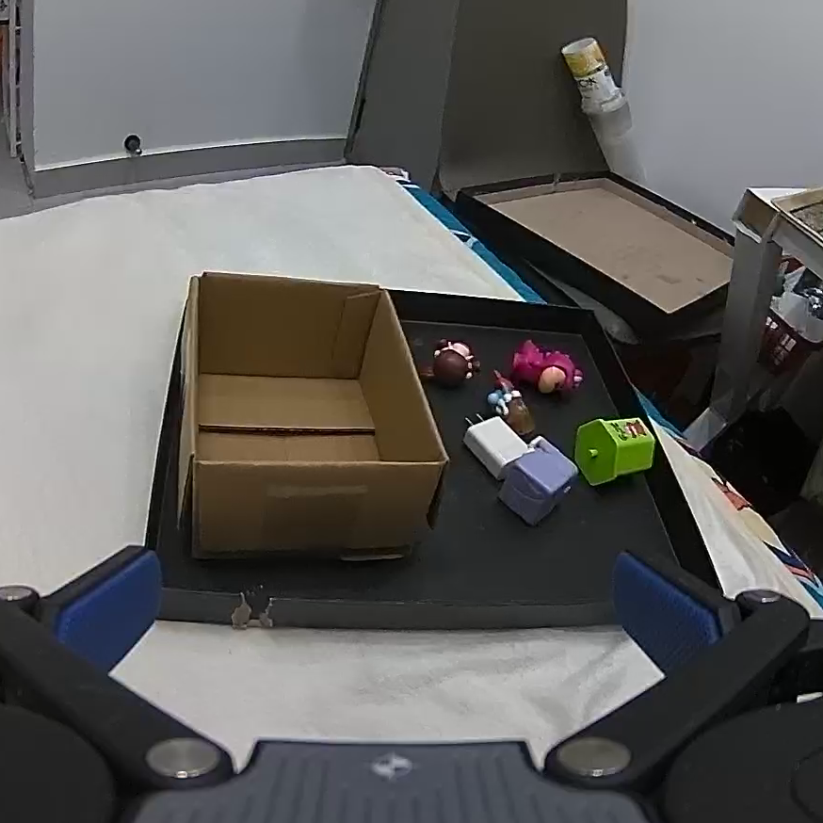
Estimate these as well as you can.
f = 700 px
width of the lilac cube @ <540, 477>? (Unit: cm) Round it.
6 centimeters
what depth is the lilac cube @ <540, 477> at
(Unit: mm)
514 millimeters
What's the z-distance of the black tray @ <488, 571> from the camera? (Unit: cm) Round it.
49 centimeters
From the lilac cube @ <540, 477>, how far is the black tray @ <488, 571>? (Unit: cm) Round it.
8 centimeters
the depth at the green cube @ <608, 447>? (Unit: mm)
557 millimeters
